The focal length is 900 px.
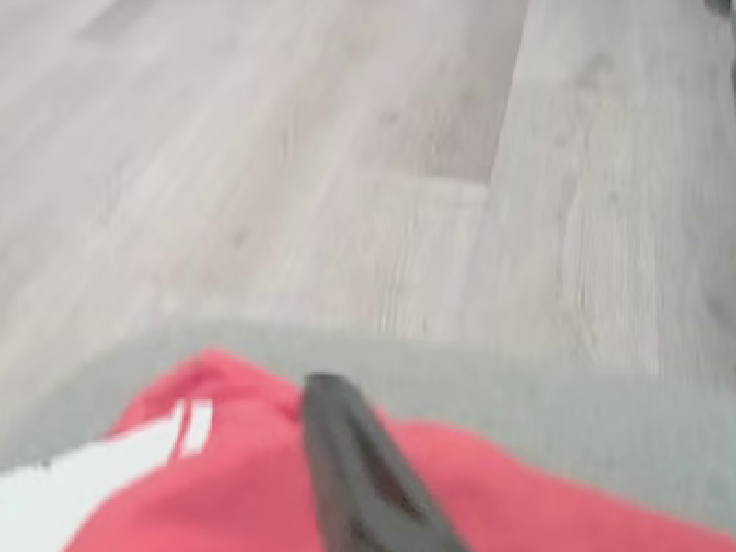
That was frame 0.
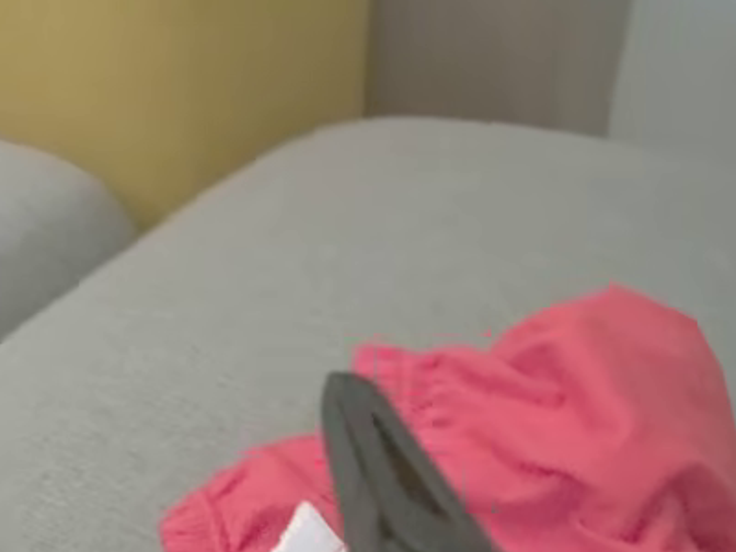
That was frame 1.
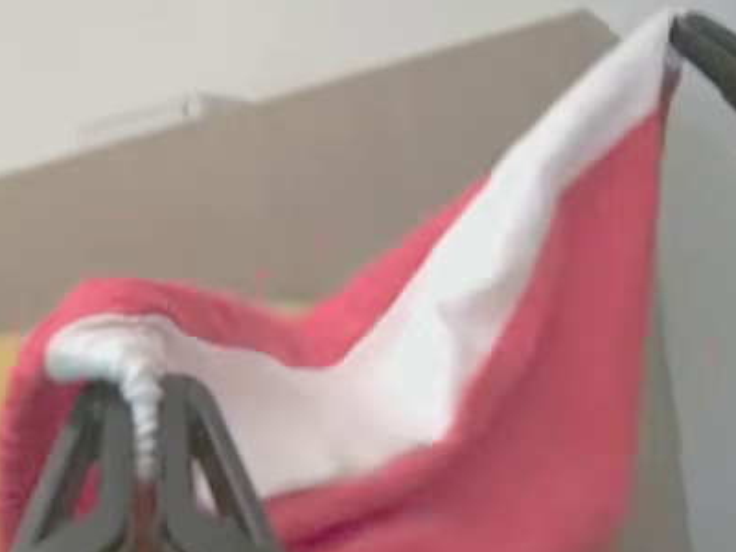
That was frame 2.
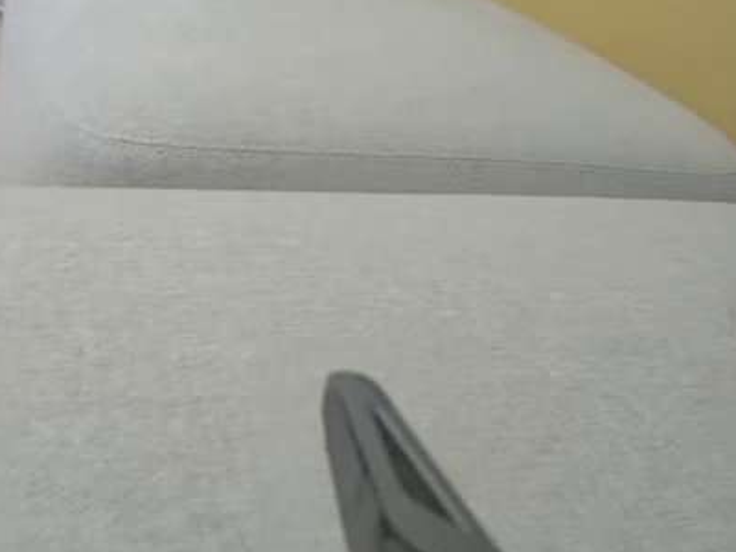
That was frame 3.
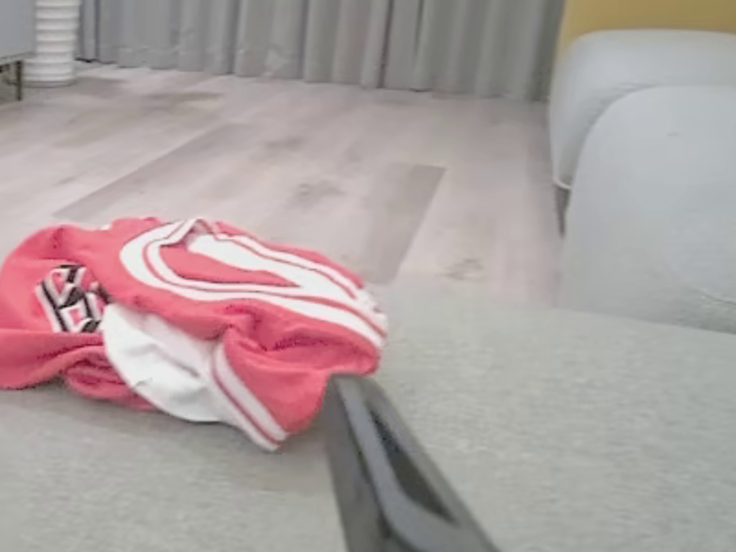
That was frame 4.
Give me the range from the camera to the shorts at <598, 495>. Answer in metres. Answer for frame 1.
0.22
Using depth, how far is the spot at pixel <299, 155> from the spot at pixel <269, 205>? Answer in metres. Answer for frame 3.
0.20
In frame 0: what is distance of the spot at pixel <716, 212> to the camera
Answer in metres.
1.18
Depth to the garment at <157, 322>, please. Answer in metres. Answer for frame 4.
0.35
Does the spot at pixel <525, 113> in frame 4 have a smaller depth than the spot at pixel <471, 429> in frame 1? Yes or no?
No
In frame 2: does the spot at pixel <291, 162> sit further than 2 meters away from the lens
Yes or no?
No
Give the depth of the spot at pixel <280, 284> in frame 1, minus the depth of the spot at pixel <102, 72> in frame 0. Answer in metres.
-0.97
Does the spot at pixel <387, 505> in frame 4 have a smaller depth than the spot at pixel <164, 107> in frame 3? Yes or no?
Yes
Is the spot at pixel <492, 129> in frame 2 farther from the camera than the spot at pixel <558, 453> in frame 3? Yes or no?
Yes
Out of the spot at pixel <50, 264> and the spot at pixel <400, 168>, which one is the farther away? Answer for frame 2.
spot at pixel <50, 264>
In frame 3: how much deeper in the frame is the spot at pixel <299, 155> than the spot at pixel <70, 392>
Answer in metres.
0.36
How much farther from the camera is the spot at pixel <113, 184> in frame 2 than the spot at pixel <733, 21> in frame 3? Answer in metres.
0.16
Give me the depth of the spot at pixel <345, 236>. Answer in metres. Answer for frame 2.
0.95
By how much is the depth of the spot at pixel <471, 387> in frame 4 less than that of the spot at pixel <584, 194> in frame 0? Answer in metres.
0.79
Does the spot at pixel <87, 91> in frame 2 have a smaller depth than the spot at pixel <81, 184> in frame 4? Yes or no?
Yes
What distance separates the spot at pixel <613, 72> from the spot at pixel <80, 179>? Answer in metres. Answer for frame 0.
0.82
